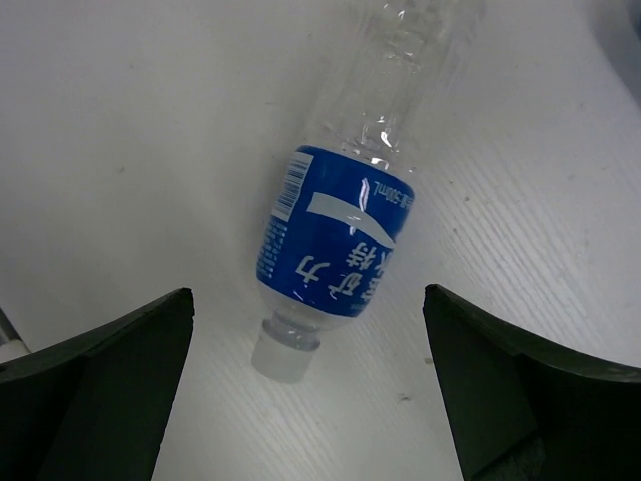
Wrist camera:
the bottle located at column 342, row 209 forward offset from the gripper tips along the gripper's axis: 4.1 cm.
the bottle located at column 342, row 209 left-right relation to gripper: Right.
